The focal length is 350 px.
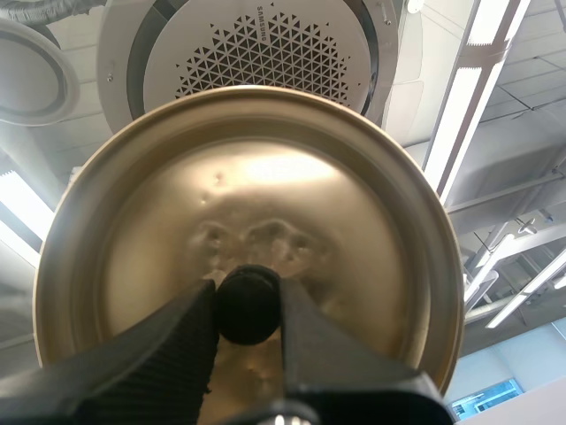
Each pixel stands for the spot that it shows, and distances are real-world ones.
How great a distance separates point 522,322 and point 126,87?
19.525ft

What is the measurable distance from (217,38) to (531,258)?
524.5 cm

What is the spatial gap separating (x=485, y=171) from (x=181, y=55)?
2717 millimetres

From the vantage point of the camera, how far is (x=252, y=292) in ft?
0.401

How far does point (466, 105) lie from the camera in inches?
68.06

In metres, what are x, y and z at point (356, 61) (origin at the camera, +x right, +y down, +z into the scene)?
(0.261, -0.580, 1.325)

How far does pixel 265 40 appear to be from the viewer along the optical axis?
1.136 meters

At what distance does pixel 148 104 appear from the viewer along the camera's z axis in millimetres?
1206

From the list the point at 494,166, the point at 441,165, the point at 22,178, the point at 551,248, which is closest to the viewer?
the point at 22,178

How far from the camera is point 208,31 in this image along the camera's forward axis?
1.074 meters

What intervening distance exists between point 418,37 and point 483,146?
5.899ft

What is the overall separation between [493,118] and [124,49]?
10.568 feet

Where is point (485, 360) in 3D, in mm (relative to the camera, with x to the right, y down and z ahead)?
(2817, 2141, 4880)

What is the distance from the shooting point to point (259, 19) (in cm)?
108.6

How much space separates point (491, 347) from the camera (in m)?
4.962

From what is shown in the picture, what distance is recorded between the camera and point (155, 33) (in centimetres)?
107.8

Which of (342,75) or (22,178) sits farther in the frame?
(22,178)

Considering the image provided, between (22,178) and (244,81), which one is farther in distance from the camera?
(22,178)

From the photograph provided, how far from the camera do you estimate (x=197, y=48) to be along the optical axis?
3.613 feet

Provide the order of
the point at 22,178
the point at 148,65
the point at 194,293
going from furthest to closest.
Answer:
1. the point at 22,178
2. the point at 148,65
3. the point at 194,293

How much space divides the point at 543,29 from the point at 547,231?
214.6 centimetres

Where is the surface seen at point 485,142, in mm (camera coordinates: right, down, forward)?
(1722, -603, 3004)

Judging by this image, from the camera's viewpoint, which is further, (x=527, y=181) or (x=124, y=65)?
(x=527, y=181)
